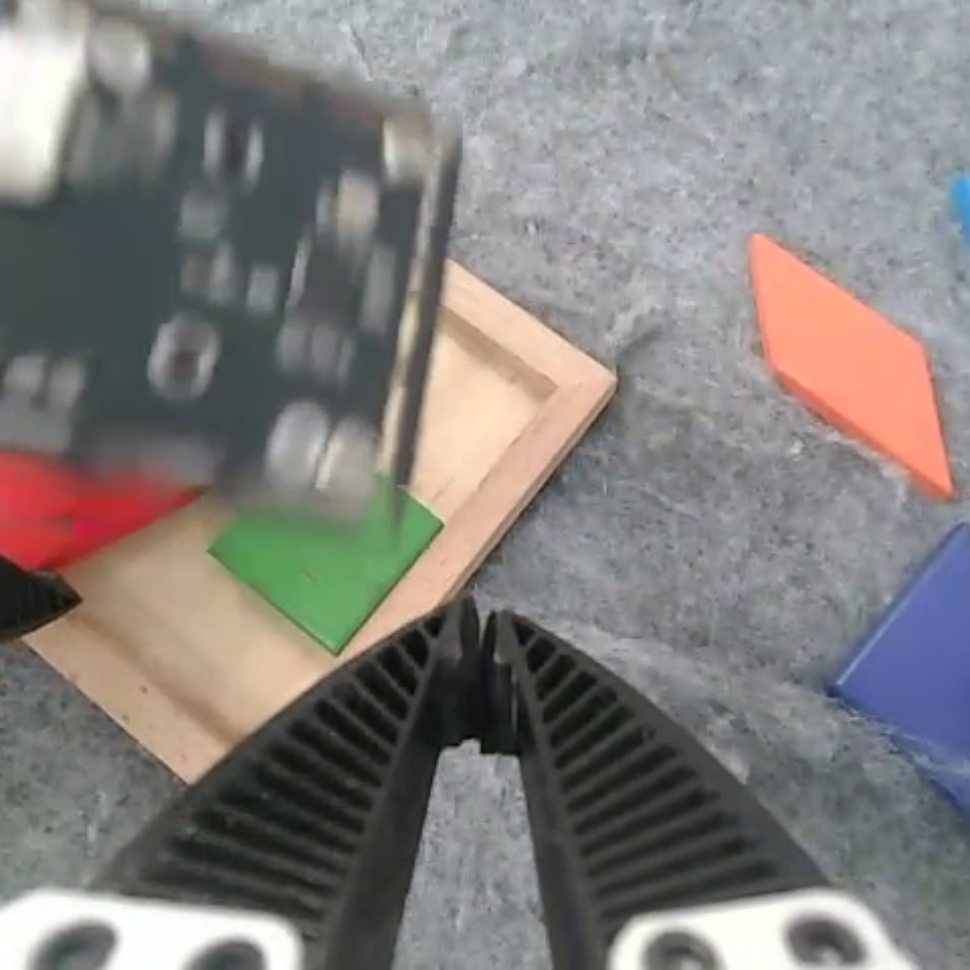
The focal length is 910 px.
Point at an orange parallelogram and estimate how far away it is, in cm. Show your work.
Location: (861, 372)
Edge pixels: (818, 414), (886, 319)
Span in pixels = √((886 - 818)² + (414 - 319)²) = 117 px
Real span ≈ 2.7 cm
Depth = focal length · real span / span in pixels = 910 · 2.7 / 117 = 21.0 cm
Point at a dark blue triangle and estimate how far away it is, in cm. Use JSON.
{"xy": [920, 675], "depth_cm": 18.7}
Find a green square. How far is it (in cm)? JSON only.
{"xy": [322, 574], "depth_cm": 18.8}
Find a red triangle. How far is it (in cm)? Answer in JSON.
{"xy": [39, 514], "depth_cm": 18.7}
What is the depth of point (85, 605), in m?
0.19
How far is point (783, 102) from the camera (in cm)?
23.5
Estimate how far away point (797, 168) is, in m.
0.23
